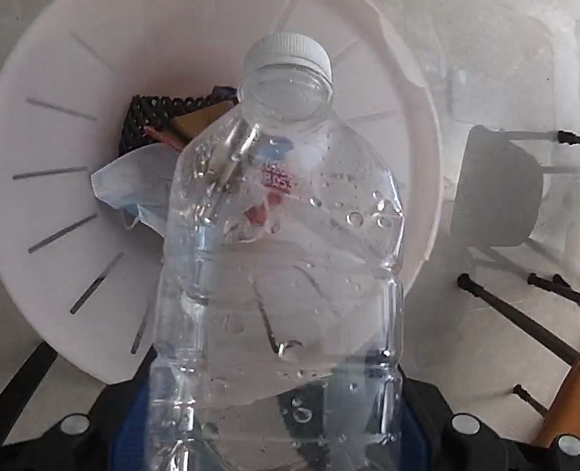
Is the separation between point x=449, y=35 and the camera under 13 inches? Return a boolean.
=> False
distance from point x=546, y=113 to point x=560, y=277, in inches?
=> 20.3 inches
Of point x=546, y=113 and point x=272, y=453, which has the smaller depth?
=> Point x=272, y=453
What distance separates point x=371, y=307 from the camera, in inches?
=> 3.9 inches
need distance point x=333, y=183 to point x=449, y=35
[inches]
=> 31.8 inches
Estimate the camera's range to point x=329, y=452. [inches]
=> 3.3 inches
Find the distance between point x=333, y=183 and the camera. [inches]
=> 4.3 inches
